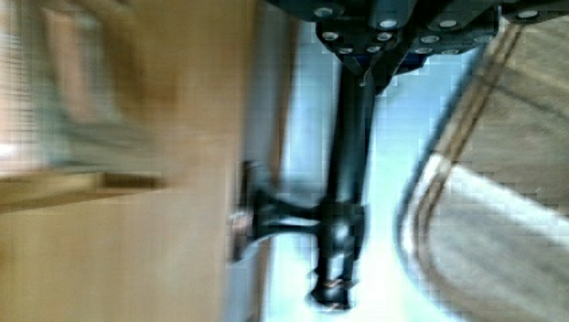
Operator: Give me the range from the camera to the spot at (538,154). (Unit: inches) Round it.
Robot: It's 10 inches away.
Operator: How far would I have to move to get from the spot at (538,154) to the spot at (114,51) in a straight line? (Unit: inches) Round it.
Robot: Around 10 inches.
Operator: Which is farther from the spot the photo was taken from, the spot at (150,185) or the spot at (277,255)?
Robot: The spot at (277,255) is more distant.
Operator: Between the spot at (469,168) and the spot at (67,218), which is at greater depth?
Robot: The spot at (469,168) is deeper.
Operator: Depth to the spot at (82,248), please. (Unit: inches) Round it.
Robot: I'd say 7 inches.
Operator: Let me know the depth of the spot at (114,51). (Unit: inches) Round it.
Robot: About 6 inches.
